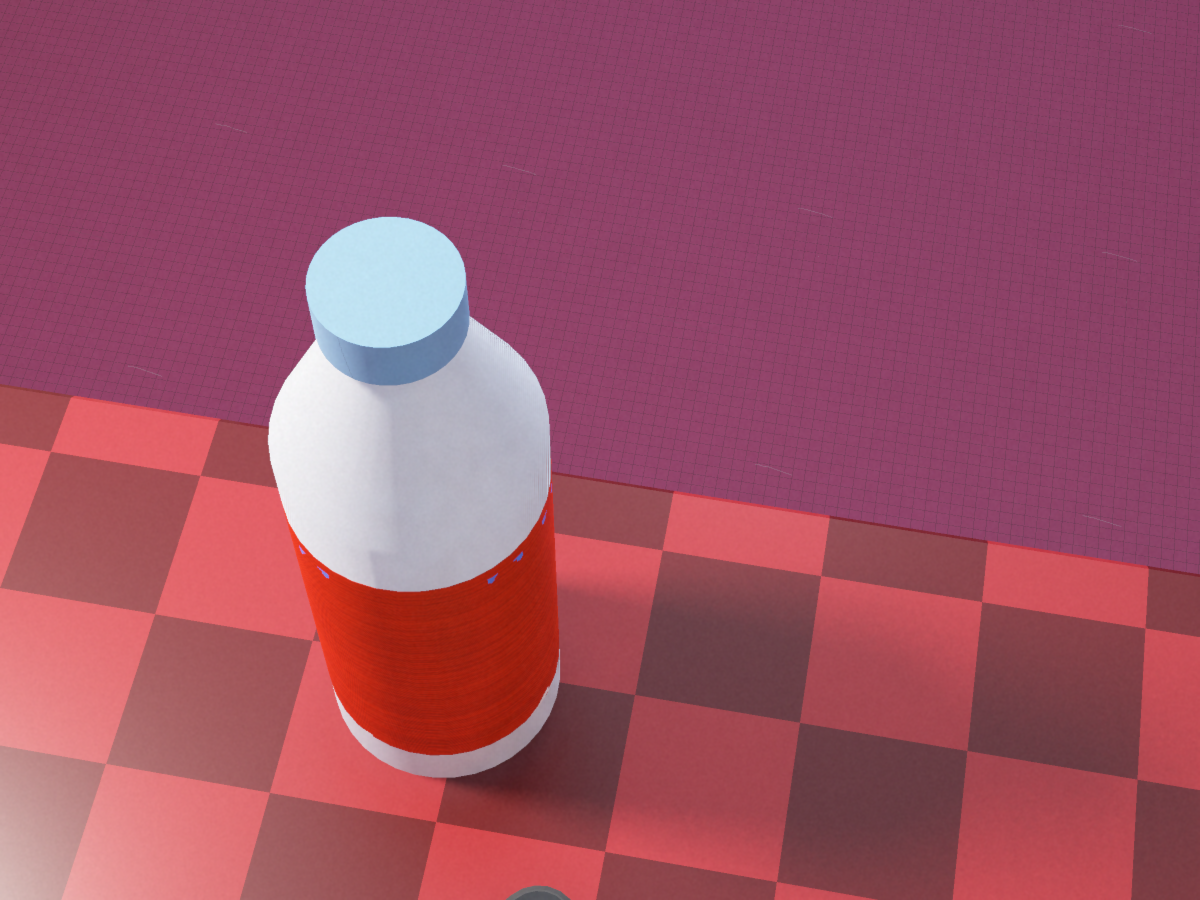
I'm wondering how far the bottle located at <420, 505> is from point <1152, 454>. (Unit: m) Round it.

1.29 metres

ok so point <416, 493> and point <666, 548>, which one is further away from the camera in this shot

point <666, 548>

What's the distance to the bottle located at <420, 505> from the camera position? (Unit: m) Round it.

0.41 metres

